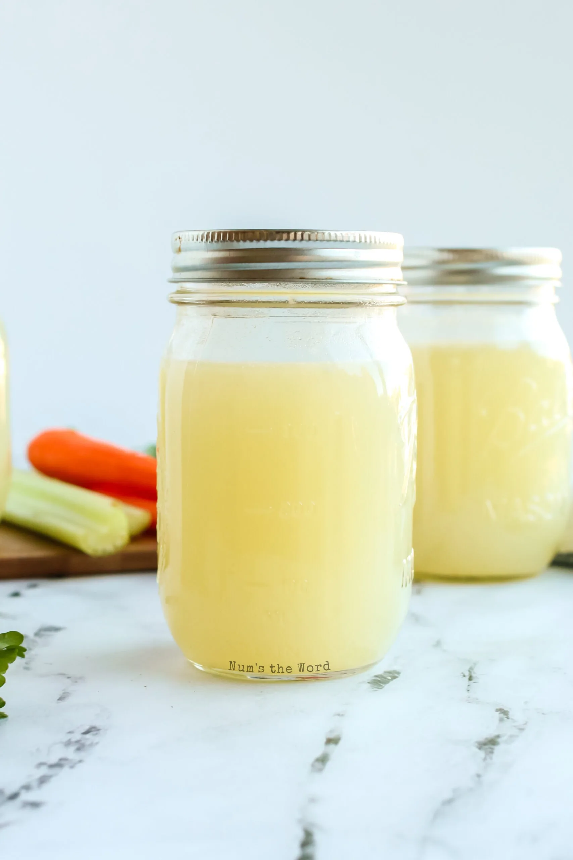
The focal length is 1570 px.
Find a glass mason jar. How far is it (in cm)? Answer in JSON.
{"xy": [285, 453], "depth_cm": 47.3}
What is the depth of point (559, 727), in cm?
46.5
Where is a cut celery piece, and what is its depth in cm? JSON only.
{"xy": [67, 513], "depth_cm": 65.2}
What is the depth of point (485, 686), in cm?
49.6
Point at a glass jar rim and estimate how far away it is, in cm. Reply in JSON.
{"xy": [287, 294], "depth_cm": 47.3}
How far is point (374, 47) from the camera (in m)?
0.966
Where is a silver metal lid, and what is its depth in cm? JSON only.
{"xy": [286, 255], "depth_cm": 46.2}
